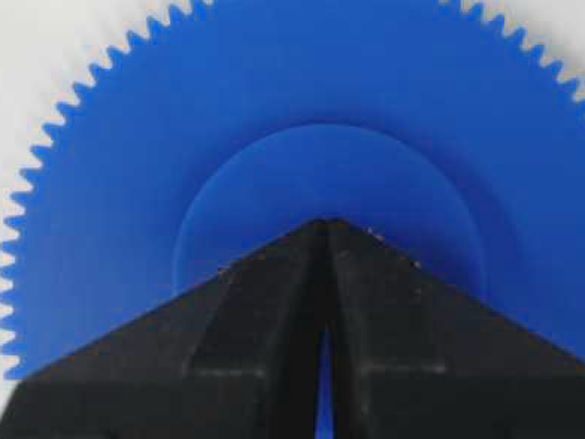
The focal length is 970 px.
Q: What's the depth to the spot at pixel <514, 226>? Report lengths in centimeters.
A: Its depth is about 15.9 centimeters.
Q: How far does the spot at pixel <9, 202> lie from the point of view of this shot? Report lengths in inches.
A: It's about 7.7 inches away.
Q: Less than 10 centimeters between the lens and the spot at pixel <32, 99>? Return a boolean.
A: false
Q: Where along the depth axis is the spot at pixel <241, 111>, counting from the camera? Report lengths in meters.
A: The depth is 0.175 meters.
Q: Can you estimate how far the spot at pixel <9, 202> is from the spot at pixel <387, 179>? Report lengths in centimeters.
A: Looks like 7.7 centimeters.
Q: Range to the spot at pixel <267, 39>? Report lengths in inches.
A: The camera is 7.0 inches from the spot at pixel <267, 39>.
